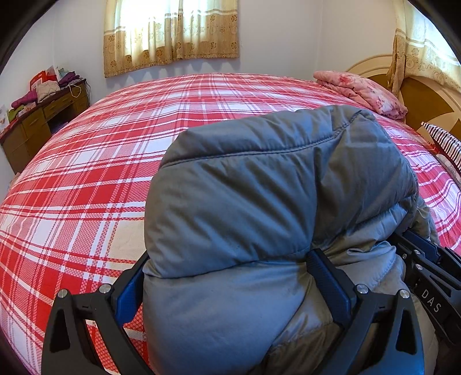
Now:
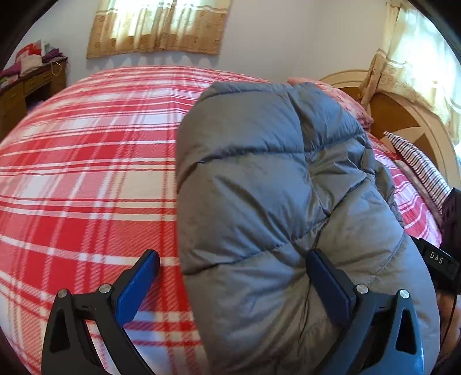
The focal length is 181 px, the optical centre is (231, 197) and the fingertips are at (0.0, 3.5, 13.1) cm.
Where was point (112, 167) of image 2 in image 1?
[106, 215]
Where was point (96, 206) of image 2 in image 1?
[89, 264]
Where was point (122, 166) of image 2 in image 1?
[114, 214]
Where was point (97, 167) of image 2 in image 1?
[92, 214]
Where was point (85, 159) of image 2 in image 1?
[83, 203]
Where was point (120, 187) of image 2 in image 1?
[111, 243]
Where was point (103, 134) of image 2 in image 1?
[103, 170]
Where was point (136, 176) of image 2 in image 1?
[126, 229]
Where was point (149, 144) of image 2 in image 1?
[145, 182]
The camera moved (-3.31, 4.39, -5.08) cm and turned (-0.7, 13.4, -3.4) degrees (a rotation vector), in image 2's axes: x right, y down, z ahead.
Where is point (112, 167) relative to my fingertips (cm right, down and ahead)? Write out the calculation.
Same point in image 1: (106, 215)
Lens distortion: too large to triangulate
Depth by eye ≈ 17.7 cm
Right of the camera ≈ -14.1 cm
Down from the camera ≈ -3.5 cm
From the fingertips = (right, down, depth) − fingertips = (-14.1, -3.5, 17.7) − (0.0, 3.5, 13.1) = (-14.1, -7.0, 4.6) cm
Would the fingertips close on that exact spot? no
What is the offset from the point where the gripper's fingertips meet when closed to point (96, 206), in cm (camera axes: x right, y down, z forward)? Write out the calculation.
Same point in image 1: (89, 264)
Lens distortion: too large to triangulate
Depth by eye ≈ 13.8 cm
Right of the camera ≈ -13.0 cm
Down from the camera ≈ 0.9 cm
From the fingertips = (right, down, depth) − fingertips = (-13.0, 0.9, 13.8) − (0.0, 3.5, 13.1) = (-13.0, -2.6, 0.7) cm
Would the fingertips close on that exact spot? no
